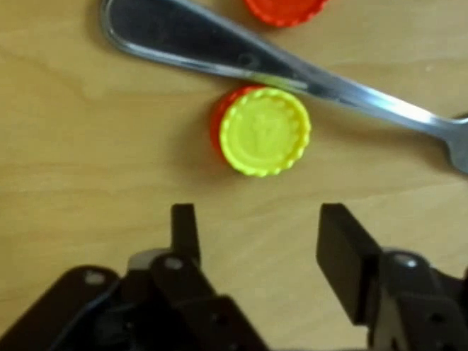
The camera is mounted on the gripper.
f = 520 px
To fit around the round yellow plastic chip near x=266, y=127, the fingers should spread 3 cm.
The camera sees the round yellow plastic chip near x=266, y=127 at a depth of 18 cm.
